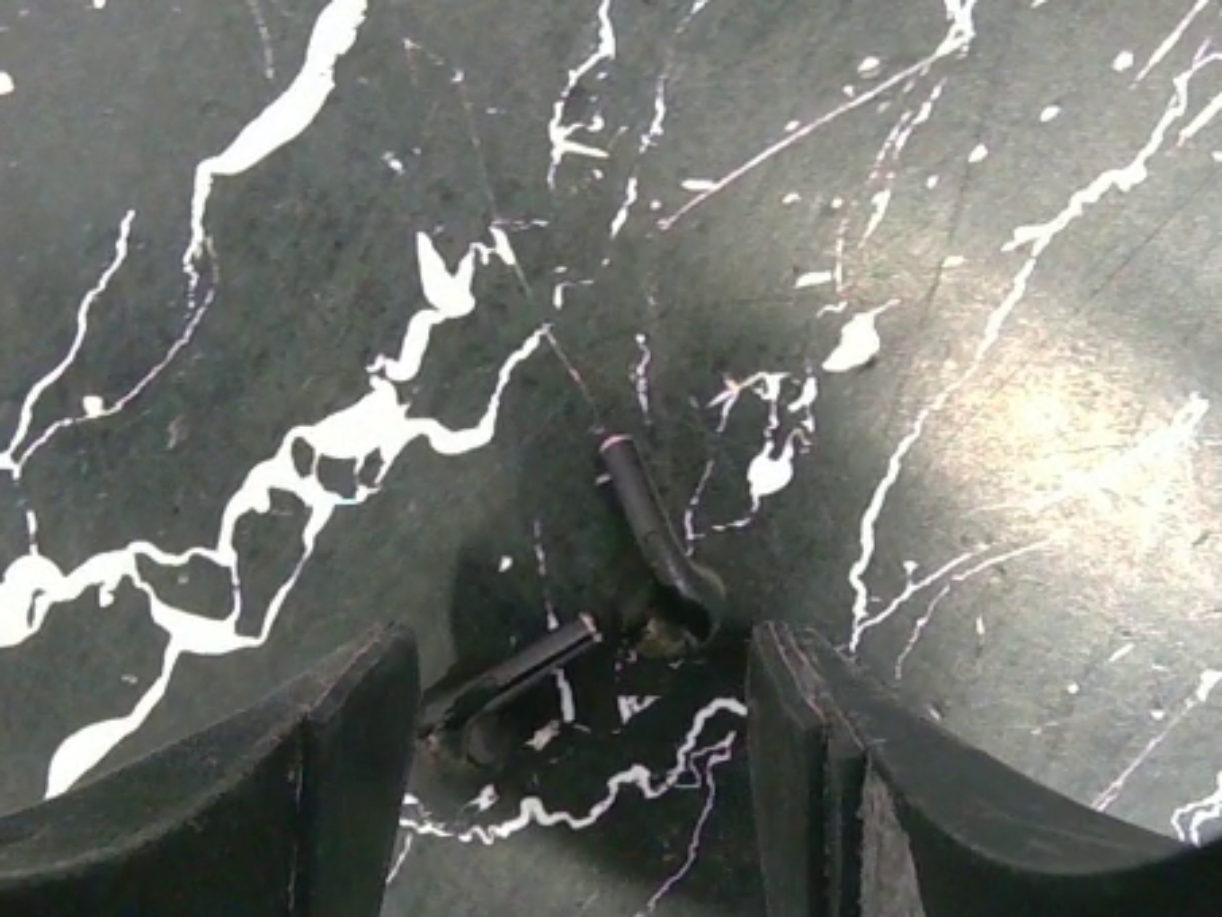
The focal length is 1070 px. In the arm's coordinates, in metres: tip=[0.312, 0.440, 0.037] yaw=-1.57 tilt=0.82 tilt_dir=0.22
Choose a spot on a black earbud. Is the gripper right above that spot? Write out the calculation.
Black earbud: at (656, 538)
Spot straight below the gripper: (602, 625)
Error right in the image: about 0.008 m
Error up in the image: about 0.014 m
Image right, in the arm's axes = (cos(yaw), sin(yaw)) = (cos(-1.57), sin(-1.57)) = (0.001, -1.000)
Image up, in the arm's axes = (-sin(yaw), cos(yaw)) = (1.000, 0.001)
Move = error right * image right + error up * image up = 0.008 * (0.001, -1.000) + 0.014 * (1.000, 0.001) = (0.014, -0.008) m
New position = tip + move = (0.312, 0.440) + (0.014, -0.008) = (0.326, 0.432) m
Distance to move = sqrt(0.014^2 + (-0.008)^2) = 0.016 m
Lined up (within 0.02 m)? 0.016 < 0.02, so yes
